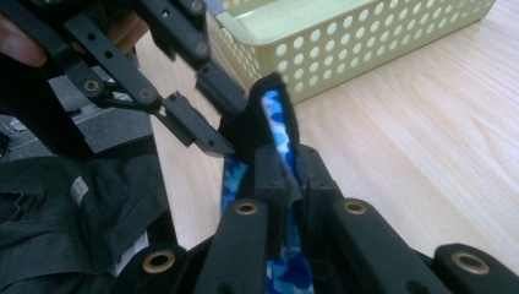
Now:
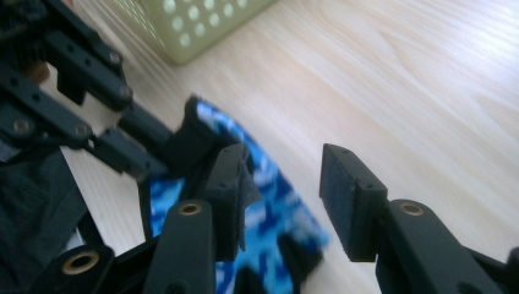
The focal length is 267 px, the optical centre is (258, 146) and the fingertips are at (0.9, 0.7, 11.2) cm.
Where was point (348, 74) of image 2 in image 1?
[434, 155]
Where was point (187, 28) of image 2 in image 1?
[290, 84]
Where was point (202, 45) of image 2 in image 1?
[297, 100]
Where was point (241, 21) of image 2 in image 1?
[336, 84]
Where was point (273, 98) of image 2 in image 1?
[354, 161]
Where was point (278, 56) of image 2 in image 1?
[365, 124]
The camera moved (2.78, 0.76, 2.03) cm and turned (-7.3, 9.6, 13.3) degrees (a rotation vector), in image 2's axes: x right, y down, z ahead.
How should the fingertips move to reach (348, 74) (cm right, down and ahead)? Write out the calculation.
In image 1: (434, 155)
Lens distortion: small
Without the rotation = (434, 155) rotated by (7.3, -9.6, -13.3) degrees = (372, 89)
Parallax in x = 372 - 348 = 24 px
Pixels from centre = 372 - 258 = 114 px
Depth = (focal length * move right - pixels from centre * move ahead) / parallax = (267 * 2.78 - 114 * 2.03) / 24 = (742.26 - 231.42) / 24 = 510.84 / 24 = 21.3 cm
Right of the camera = (x - centre x) * depth / focal length = (348 - 258) * 21.3 / 267 = 7.2 cm
Down from the camera = (y - centre y) * depth / focal length = (74 - 146) * 21.3 / 267 = -5.7 cm
Offset = (right, down, depth) - fingertips = (7.2, -5.7, 21.3) - (0.9, 0.7, 11.2) = (6.3, -6.4, 10.1) cm
Between the fingers? no
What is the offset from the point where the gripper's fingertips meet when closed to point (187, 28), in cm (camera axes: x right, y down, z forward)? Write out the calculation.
In image 1: (290, 84)
Lens distortion: small
Without the rotation = (290, 84) rotated by (7.3, -9.6, -13.3) degrees = (226, 46)
Parallax in x = 226 - 187 = 39 px
Pixels from centre = 226 - 258 = -32 px
Depth = (focal length * move right - pixels from centre * move ahead) / parallax = (267 * 2.78 - (-32) * 2.03) / 39 = (742.26 - (-64.96)) / 39 = 807.22 / 39 = 20.7 cm
Right of the camera = (x - centre x) * depth / focal length = (187 - 258) * 20.7 / 267 = -5.5 cm
Down from the camera = (y - centre y) * depth / focal length = (28 - 146) * 20.7 / 267 = -9.1 cm
Offset = (right, down, depth) - fingertips = (-5.5, -9.1, 20.7) - (0.9, 0.7, 11.2) = (-6.4, -9.8, 9.5) cm
Between the fingers? no
